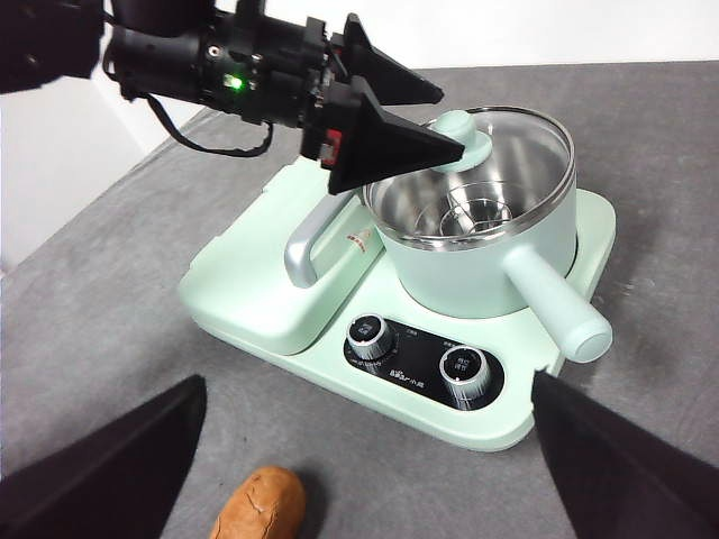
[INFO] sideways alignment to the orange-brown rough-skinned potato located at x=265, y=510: 72 mm left
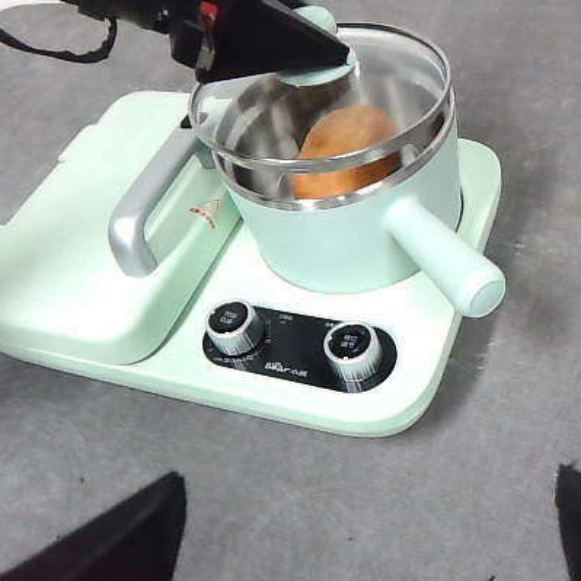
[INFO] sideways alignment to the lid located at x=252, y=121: 74 mm left
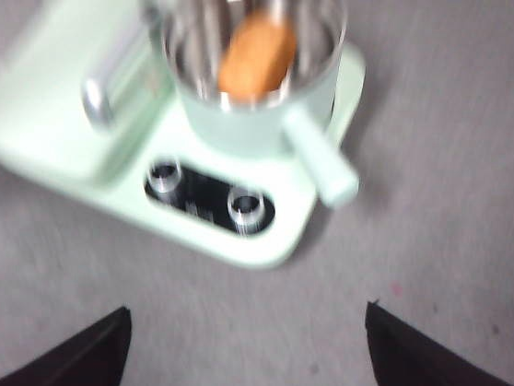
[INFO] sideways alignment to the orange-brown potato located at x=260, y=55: 10 mm right
